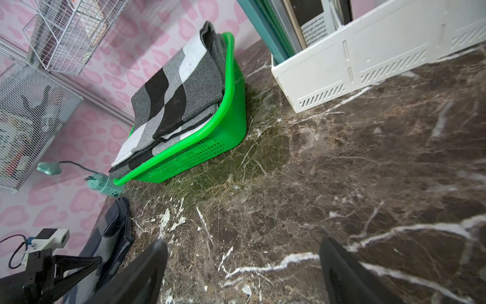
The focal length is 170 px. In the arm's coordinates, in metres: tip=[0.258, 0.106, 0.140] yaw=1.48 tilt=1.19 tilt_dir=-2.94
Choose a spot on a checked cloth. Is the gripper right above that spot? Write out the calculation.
Checked cloth: pixel (179, 86)
Spot straight below the gripper: (315, 267)
Gap right in the image ≈ -0.154 m
Gap up in the image ≈ 0.277 m
Image right, in the arm's axes = (cos(yaw), sin(yaw)) = (cos(1.48), sin(1.48)) = (0.091, 0.996)
Image up, in the arm's axes = (-sin(yaw), cos(yaw)) = (-0.996, 0.091)
Move = gap right × image right + gap up × image up = -0.154 × (0.091, 0.996) + 0.277 × (-0.996, 0.091) = (-0.290, -0.128) m
New position = tip + move = (0.258, 0.106) + (-0.290, -0.128) = (-0.032, -0.022) m
Length of the move = √((-0.290)² + (-0.128)²) = 0.317 m
Lined up (within 0.02 m)? 0.317 ≥ 0.02, so no
